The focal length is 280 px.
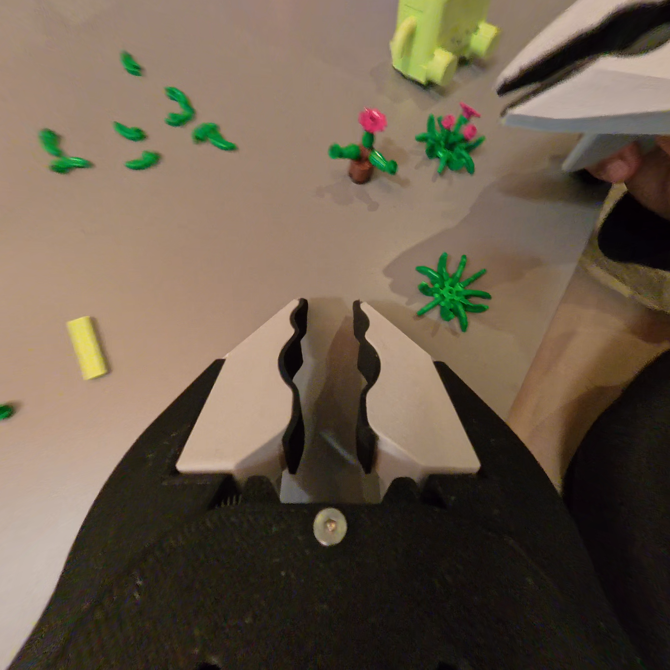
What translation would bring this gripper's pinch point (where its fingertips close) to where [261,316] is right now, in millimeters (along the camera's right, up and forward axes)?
(-40, -4, 2)

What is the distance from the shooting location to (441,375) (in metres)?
0.090

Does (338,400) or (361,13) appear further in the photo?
(361,13)

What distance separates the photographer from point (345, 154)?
16.2 cm

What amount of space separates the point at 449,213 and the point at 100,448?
23.4 centimetres

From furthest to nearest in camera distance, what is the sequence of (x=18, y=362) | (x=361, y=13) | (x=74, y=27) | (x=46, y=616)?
(x=361, y=13)
(x=74, y=27)
(x=18, y=362)
(x=46, y=616)

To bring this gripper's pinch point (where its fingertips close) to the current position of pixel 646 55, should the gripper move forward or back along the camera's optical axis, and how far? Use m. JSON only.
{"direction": "back", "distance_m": 0.062}

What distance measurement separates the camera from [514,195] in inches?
7.65

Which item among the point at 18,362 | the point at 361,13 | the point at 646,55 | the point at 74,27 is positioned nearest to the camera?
the point at 646,55

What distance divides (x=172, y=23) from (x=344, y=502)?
1.075ft

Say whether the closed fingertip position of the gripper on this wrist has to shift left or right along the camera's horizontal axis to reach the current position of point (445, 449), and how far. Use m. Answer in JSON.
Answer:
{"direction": "right", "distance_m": 0.027}

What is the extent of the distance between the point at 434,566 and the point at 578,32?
0.161 meters

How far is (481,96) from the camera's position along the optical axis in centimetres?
21.4

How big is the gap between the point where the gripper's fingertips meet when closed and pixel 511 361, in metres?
0.108

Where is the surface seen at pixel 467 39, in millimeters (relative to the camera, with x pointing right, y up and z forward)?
(94, 211, 200)

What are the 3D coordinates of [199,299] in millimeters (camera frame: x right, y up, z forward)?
(-74, 19, 153)

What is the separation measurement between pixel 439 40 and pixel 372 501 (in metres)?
0.283

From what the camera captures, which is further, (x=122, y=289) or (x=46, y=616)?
(x=122, y=289)

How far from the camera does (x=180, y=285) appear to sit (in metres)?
0.154

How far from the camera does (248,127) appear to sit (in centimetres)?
18.4

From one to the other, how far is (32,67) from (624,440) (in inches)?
16.10

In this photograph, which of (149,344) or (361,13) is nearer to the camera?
(149,344)

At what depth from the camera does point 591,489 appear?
5.95 inches

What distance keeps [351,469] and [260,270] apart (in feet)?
0.386

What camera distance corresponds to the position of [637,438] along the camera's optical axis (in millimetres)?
145

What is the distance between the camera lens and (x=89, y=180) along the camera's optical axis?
16.2 centimetres

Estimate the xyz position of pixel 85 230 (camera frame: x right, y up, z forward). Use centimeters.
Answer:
(-13.7, 5.8, 15.5)
